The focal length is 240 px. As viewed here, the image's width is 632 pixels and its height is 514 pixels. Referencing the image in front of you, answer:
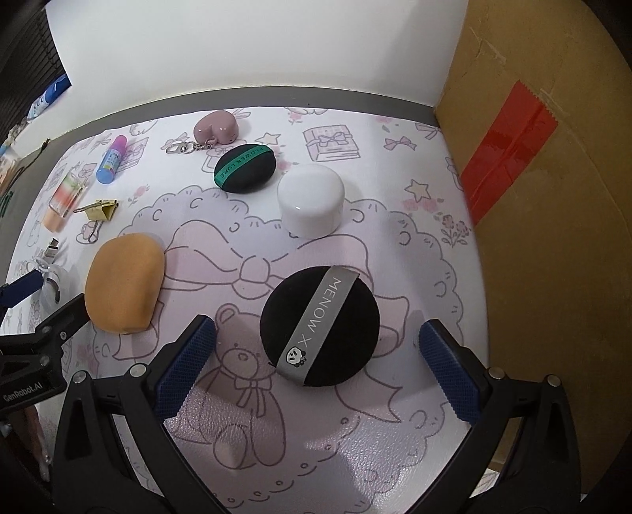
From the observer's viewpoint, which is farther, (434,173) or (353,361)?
(434,173)

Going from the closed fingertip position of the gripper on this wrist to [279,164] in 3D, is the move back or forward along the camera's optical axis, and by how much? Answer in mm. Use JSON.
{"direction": "forward", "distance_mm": 35}

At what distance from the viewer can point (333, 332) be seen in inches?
3.88

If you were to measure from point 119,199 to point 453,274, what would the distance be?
0.853 feet

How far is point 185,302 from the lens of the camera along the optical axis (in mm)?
121

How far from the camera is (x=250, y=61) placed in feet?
0.631

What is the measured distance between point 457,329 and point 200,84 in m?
0.346

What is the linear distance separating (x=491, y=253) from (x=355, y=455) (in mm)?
136

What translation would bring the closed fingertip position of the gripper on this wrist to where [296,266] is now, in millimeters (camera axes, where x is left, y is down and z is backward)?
(12, -28, -2)

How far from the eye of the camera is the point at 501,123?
3.89 inches

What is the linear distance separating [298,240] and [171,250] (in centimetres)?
8.2

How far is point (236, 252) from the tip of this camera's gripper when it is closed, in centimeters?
6.0

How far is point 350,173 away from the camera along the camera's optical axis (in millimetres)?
162

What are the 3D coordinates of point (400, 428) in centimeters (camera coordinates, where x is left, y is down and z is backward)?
(-4.3, 9.1, -9.6)

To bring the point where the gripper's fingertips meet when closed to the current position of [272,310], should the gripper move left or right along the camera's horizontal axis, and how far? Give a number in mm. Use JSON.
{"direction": "left", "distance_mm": 21}

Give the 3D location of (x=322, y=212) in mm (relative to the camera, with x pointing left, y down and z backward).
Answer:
(-2, -19, -119)

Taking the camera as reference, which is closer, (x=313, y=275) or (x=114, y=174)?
(x=313, y=275)

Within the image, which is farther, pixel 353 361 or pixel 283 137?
pixel 283 137

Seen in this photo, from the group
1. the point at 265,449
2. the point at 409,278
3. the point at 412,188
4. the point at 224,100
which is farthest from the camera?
the point at 224,100

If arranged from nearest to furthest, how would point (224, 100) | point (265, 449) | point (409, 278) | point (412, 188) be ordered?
point (265, 449) < point (409, 278) < point (412, 188) < point (224, 100)

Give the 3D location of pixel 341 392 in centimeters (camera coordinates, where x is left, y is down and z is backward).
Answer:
(-1.2, 6.9, -10.4)

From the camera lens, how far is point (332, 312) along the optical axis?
102 mm

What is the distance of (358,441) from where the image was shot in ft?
0.305

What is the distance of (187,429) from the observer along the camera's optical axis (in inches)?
3.50

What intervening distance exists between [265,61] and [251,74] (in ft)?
0.079

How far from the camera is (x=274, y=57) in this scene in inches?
7.41

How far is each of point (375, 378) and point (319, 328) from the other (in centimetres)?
4.2
